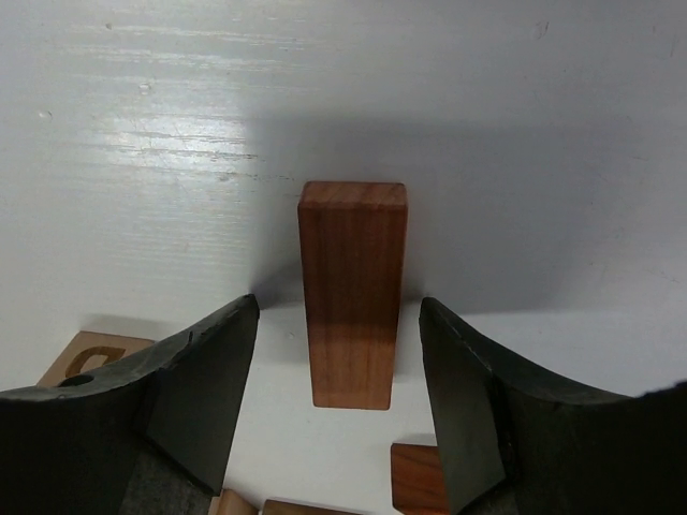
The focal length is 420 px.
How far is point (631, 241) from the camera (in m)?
0.130
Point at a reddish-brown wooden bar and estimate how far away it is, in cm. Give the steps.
Pixel: (352, 295)
Endpoints: (304, 294), (400, 297)
Size in the image = √((400 - 304)² + (297 - 294)²) = 96 px
Real size ≈ 3.0 cm
Distance = focal length × real size / size in the image = 420 × 3.0 / 96 = 13.1 cm
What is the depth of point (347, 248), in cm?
12.0
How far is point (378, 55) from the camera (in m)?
0.102
